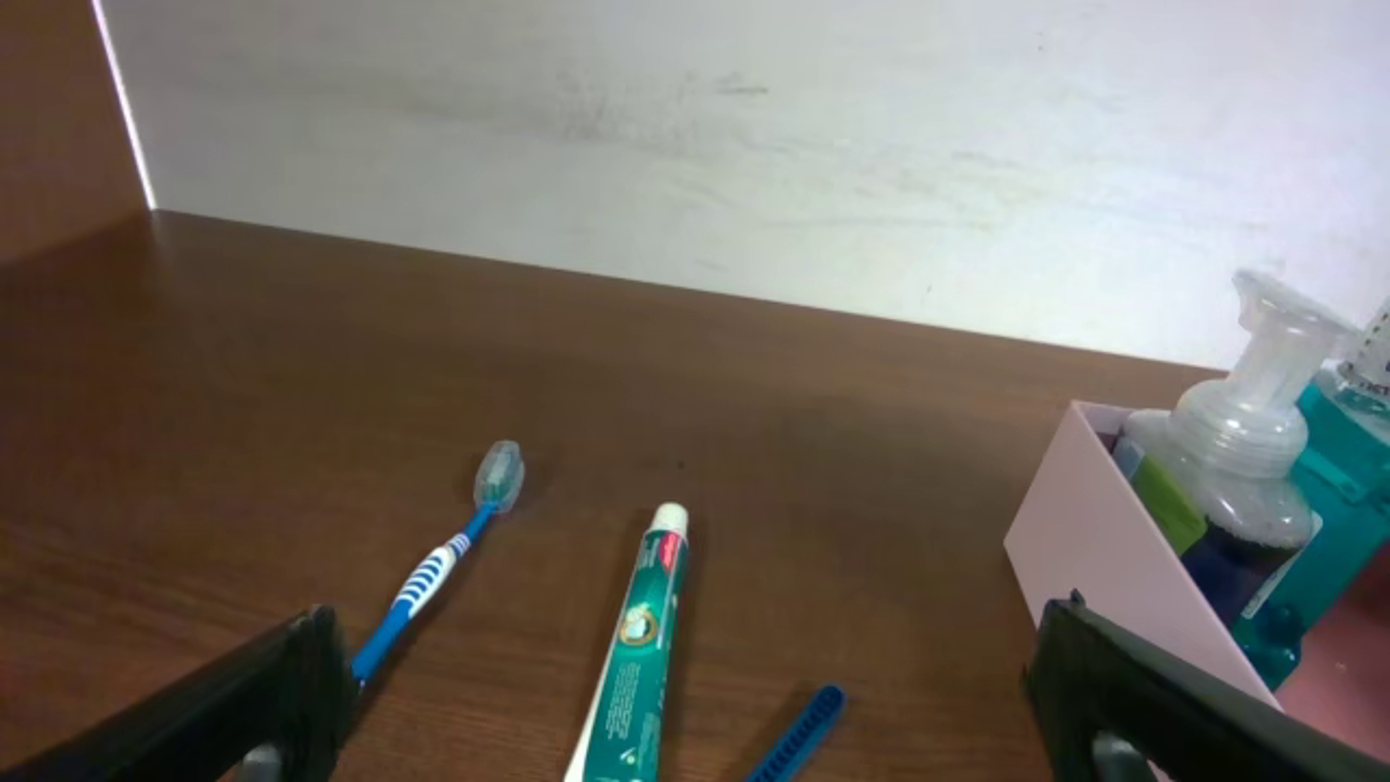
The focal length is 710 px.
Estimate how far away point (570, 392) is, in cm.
46.0
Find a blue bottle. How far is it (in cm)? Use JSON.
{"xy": [1338, 474], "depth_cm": 25.7}
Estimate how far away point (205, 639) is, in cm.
27.2
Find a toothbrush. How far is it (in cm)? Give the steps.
Position in the image: (504, 470)
Edges: (364, 688), (518, 451)
Size in the image = sqrt((518 - 364)^2 + (688 - 451)^2) = 283 px
True size: about 13.0 cm
Depth = focal length * true size / size in the image = 710 * 13.0 / 283 = 32.6 cm
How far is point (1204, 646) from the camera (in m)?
0.22
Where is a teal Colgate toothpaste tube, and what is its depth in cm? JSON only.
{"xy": [620, 739], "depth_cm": 24.5}
